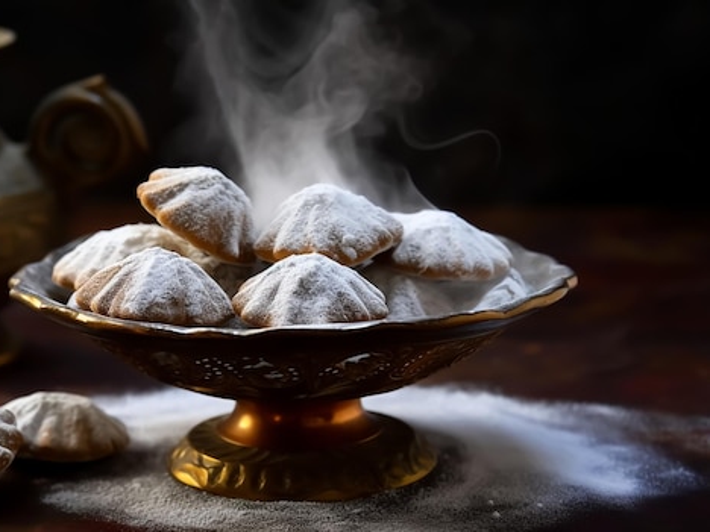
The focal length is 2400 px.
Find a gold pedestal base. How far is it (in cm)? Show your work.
Pixel: (301, 452)
Edge pixels: (170, 455), (434, 452)
Size in pixels = √((434 - 170)² + (455 - 452)²) = 264 px
True size ≈ 10.1 cm
Depth = focal length × true size / size in pixels = 2400 × 10.1 / 264 = 91.8 cm
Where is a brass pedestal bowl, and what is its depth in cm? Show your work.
Pixel: (296, 388)
Edge pixels: (14, 297), (574, 284)
Size in pixels = √((574 - 14)² + (297 - 284)²) = 560 px
True size ≈ 20.7 cm
Depth = focal length × true size / size in pixels = 2400 × 20.7 / 560 = 88.7 cm
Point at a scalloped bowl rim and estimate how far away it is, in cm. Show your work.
Pixel: (513, 309)
Edge pixels: (12, 296), (577, 282)
Size in pixels = √((577 - 12)² + (296 - 282)²) = 565 px
True size ≈ 21.0 cm
Depth = focal length × true size / size in pixels = 2400 × 21.0 / 565 = 89.2 cm
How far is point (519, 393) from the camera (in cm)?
103.8
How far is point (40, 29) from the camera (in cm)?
139.7
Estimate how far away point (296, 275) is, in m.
0.86
